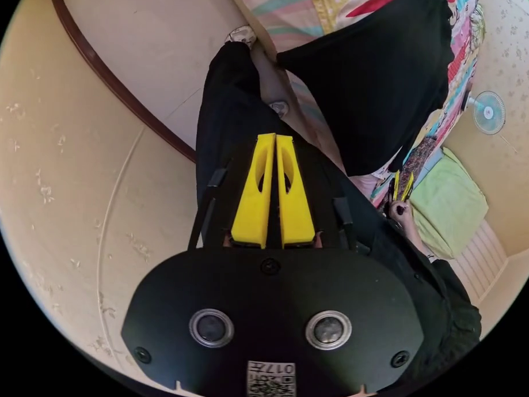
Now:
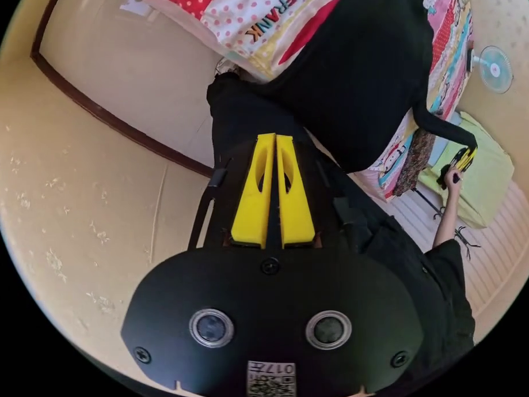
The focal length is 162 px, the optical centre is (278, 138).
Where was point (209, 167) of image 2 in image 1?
[188, 145]
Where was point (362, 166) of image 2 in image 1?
[368, 170]
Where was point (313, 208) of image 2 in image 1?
on the gripper
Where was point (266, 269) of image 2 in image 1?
on the gripper
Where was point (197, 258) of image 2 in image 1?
on the gripper
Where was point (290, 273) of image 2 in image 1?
on the gripper
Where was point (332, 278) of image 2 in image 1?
on the gripper
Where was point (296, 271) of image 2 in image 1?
on the gripper
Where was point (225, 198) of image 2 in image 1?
on the gripper
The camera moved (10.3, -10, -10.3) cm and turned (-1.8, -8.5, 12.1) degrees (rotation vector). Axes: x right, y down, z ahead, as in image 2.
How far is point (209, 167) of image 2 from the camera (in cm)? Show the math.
In image 1: (188, 145)
Lens distortion: too large to triangulate
Depth by eye ≈ 120.3 cm
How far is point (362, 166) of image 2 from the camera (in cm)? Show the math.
In image 1: (368, 170)
Lens distortion: too large to triangulate
Depth by eye ≈ 59.8 cm
